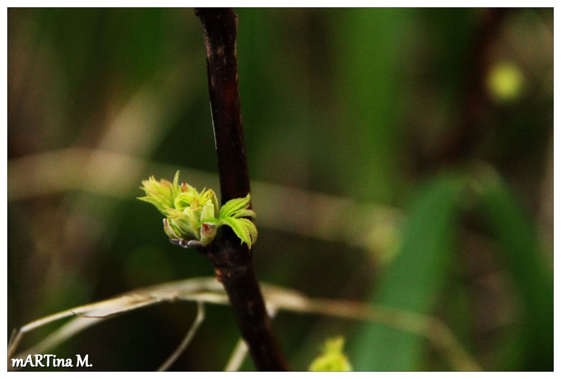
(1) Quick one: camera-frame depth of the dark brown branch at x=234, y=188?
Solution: 21.1 centimetres
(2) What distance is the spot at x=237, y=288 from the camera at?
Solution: 22.5 centimetres
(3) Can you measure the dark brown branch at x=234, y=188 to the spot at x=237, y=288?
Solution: 3.0 centimetres
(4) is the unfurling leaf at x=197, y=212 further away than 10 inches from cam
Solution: no
